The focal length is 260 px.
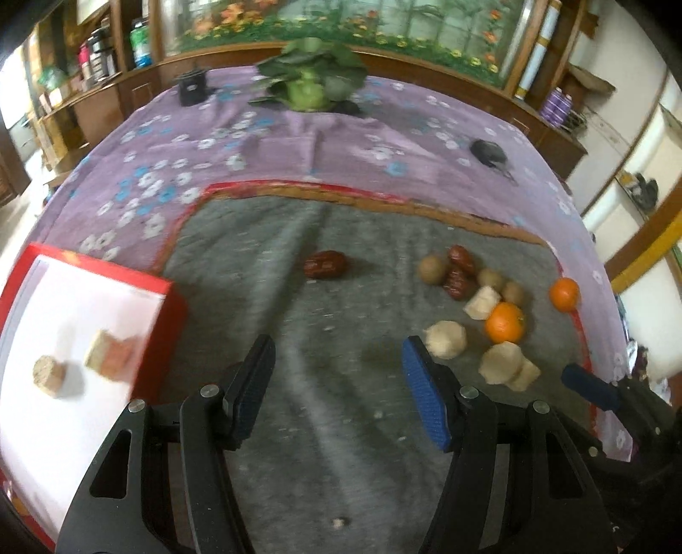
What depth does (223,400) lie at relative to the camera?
0.233 feet

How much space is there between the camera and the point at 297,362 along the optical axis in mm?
146

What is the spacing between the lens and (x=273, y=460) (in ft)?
0.37

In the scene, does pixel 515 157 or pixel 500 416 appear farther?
pixel 515 157

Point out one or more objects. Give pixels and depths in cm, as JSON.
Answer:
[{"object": "green potted plant", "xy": [311, 81], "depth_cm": 27.3}, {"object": "black box", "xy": [192, 88], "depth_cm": 30.6}, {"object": "grey felt mat", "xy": [333, 384], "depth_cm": 14.3}]

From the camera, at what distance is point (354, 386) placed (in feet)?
0.47

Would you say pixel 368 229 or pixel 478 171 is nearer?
pixel 368 229

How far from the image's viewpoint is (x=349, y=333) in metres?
0.16

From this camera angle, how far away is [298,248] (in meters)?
0.19

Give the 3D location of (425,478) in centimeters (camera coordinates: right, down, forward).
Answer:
(5.2, 11.9, 11.6)

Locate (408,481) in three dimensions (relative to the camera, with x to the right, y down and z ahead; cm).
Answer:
(4.1, 11.8, 11.4)

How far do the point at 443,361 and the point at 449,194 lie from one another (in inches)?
6.68

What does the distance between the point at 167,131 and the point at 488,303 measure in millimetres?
443

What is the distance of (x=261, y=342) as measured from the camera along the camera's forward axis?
0.351 ft

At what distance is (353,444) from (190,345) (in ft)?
0.37

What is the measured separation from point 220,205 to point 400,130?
0.28m

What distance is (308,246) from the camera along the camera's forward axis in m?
0.19

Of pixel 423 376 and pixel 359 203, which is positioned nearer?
pixel 423 376
